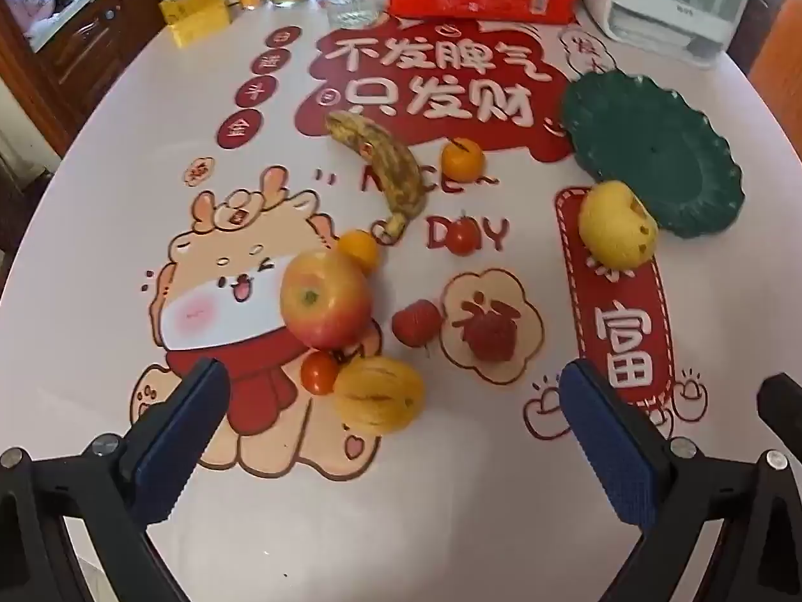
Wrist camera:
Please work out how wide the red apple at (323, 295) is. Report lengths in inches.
2.4 in

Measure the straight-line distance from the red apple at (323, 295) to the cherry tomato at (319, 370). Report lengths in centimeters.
5.1 cm

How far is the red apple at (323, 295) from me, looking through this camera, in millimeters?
242 mm

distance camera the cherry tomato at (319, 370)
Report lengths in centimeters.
24.7 cm

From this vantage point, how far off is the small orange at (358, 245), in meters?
0.290 m

